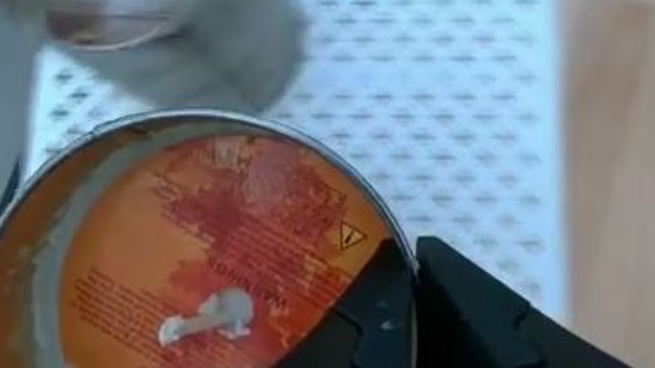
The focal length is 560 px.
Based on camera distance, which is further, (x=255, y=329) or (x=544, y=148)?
(x=544, y=148)

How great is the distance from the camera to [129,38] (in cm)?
14.3

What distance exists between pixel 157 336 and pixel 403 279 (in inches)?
2.47

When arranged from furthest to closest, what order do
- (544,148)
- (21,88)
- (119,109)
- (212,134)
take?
(21,88) > (119,109) > (544,148) > (212,134)

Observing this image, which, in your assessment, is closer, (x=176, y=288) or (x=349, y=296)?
(x=349, y=296)

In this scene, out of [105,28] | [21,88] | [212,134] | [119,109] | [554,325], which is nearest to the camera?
[554,325]

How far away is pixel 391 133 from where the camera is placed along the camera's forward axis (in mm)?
217

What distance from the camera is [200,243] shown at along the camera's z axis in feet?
0.40

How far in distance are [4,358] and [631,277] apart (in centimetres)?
32.5

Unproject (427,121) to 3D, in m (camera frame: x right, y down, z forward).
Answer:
(0.039, -0.025, 0.216)

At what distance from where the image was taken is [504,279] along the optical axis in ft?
0.67

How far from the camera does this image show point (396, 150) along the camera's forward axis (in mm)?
216

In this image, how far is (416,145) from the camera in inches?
8.48

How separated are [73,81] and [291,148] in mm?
160

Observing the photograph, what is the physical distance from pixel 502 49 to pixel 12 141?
1.41 metres

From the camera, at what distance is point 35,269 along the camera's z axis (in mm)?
122

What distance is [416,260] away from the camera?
95 millimetres

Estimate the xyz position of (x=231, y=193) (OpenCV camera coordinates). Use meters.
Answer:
(-0.020, 0.002, 0.119)

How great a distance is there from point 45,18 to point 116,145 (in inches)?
2.40

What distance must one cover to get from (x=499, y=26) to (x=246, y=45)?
0.346 feet

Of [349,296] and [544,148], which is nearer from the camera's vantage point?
[349,296]

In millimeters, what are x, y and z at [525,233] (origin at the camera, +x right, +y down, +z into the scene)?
(74, 18, 206)

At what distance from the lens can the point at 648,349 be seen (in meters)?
0.32
